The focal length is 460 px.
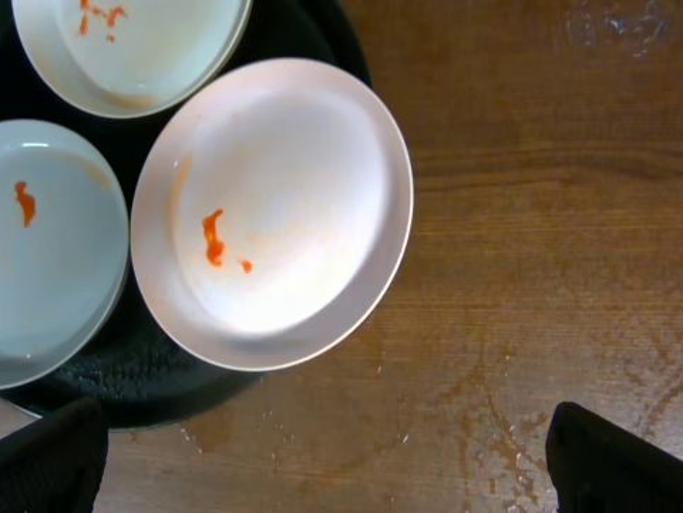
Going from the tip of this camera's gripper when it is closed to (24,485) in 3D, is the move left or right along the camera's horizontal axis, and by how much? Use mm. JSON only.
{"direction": "left", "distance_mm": 45}

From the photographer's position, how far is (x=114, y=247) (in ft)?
1.03

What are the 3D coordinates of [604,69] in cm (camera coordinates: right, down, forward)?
(15.7, -11.2, 28.0)

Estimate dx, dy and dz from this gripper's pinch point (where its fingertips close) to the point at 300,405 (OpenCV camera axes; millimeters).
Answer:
(-22, 59, 196)

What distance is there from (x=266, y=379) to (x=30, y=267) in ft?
0.63

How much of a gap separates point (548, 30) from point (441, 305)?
0.600ft

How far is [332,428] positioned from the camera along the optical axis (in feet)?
0.94

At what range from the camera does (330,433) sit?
0.939ft

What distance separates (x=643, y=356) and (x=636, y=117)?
13.8cm

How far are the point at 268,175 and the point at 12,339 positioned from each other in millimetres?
216

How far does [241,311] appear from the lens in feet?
0.95

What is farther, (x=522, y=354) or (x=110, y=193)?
(x=110, y=193)

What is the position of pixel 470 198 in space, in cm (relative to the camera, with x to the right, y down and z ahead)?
(7.8, -3.5, 28.5)

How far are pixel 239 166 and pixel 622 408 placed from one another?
0.27 meters

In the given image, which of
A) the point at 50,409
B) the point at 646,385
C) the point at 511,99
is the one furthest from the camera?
the point at 50,409

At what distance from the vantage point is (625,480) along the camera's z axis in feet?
0.24

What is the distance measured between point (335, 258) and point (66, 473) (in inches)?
8.28

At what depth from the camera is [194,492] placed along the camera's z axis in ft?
0.98

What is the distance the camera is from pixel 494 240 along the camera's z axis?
0.28 metres

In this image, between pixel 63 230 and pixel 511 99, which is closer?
pixel 511 99

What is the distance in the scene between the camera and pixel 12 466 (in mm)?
66

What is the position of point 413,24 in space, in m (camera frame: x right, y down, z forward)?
(0.047, -0.152, 0.304)

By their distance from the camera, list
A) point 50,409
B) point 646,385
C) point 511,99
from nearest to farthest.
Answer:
1. point 646,385
2. point 511,99
3. point 50,409

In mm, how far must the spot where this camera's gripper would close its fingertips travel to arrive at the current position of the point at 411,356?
194

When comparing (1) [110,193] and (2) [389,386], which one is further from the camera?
(1) [110,193]

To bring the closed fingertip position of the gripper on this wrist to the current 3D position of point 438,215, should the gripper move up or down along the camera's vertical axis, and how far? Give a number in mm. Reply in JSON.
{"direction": "up", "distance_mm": 60}

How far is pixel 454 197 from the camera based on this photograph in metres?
0.29
